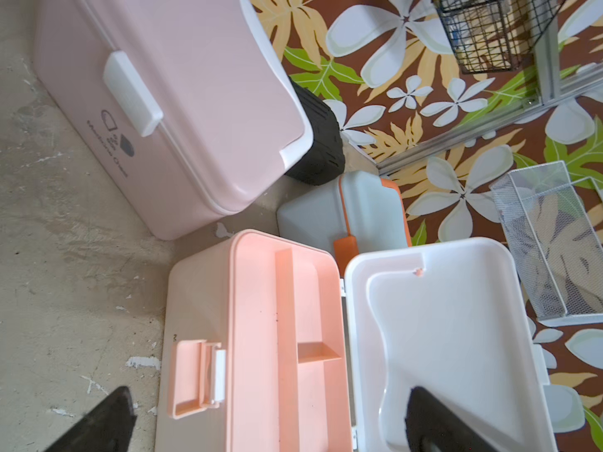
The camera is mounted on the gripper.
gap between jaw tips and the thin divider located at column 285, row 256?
197 millimeters.
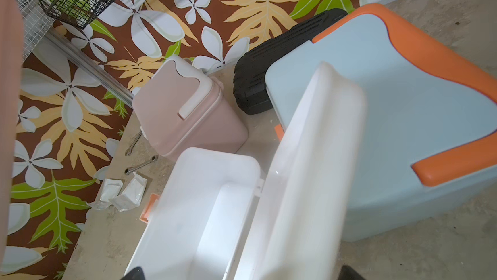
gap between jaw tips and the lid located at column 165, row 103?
344 millimeters.
